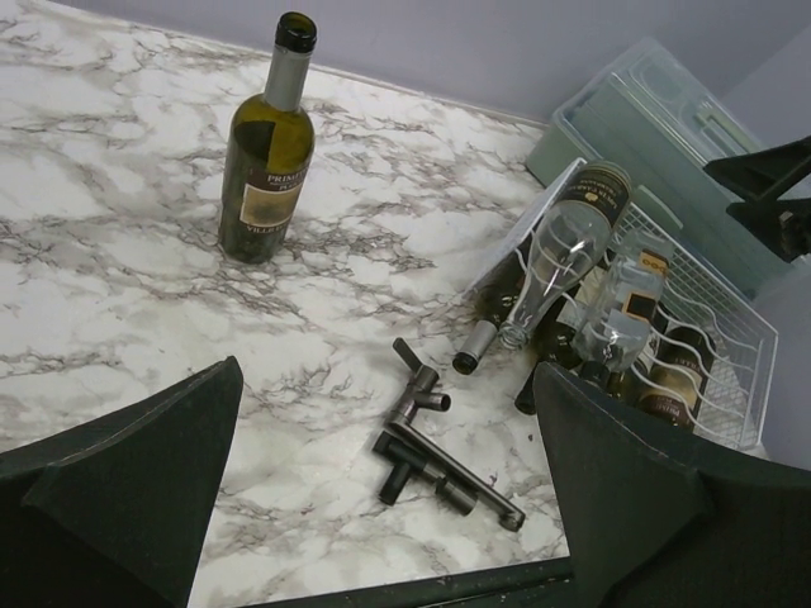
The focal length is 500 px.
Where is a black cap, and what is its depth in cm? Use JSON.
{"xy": [297, 32], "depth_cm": 34.9}
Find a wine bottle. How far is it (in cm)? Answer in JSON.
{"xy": [271, 139], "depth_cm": 42.2}
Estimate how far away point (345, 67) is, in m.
0.782
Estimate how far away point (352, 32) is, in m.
0.730
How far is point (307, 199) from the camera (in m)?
0.649
